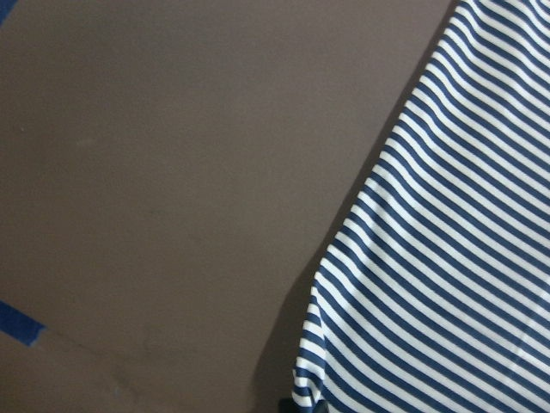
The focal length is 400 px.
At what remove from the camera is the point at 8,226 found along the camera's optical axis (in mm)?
168

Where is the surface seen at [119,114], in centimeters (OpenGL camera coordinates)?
(-6.8, 4.1, -17.4)

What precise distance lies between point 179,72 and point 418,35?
0.108 meters

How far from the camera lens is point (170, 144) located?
17.2 centimetres

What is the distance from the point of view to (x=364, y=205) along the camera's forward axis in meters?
0.168

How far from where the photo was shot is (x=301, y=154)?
6.76 inches

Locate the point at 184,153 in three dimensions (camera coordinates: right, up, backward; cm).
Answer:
(-3.9, 2.4, -17.2)

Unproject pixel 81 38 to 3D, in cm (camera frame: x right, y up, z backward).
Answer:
(-8.7, 7.7, -17.9)

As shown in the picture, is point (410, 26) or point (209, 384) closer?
point (209, 384)

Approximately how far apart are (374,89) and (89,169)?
12.8 cm

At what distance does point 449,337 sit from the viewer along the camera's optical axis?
6.38 inches

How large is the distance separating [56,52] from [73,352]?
5.12 inches

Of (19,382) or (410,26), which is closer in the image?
(19,382)

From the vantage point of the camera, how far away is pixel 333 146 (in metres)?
0.172

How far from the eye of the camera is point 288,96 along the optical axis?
0.575 feet

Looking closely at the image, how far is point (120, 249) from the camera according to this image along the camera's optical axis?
0.545ft

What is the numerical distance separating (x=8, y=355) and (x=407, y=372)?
16.0 centimetres

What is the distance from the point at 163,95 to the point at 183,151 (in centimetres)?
2.7

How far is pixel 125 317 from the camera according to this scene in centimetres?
16.2

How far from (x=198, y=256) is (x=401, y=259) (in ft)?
0.276
